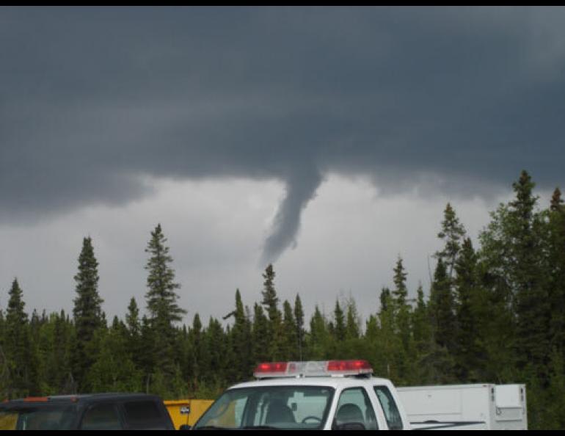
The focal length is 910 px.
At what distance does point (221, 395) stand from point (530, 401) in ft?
161

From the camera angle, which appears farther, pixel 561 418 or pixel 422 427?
pixel 561 418

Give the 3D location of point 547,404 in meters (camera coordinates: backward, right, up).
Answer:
(-62.75, 18.27, -12.86)

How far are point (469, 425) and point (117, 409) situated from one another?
5.75m

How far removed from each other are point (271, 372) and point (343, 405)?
1405mm

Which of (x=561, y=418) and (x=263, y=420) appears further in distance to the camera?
(x=561, y=418)

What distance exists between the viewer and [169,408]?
23.2 metres

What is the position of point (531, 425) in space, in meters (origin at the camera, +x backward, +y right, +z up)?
(-56.41, 15.42, -12.84)

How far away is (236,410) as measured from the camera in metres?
11.9

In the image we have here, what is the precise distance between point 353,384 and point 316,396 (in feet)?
2.35

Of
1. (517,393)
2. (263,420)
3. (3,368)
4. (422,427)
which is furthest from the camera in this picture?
(3,368)

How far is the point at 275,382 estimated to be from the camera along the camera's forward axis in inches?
473

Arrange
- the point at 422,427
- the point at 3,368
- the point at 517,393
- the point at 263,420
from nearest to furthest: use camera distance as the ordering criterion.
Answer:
the point at 263,420 < the point at 422,427 < the point at 517,393 < the point at 3,368

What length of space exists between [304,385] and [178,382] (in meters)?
65.8

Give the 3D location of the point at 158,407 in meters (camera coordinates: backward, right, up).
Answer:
(-15.36, -2.10, -3.19)

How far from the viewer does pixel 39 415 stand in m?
13.3

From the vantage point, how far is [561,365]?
6950 cm

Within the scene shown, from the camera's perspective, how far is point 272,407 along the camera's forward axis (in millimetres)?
11633

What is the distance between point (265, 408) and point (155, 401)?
165 inches

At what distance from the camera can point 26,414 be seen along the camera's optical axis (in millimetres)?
13289

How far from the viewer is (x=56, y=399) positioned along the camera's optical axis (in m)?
13.5

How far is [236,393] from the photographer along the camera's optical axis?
12.0 m

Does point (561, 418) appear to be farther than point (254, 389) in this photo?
Yes
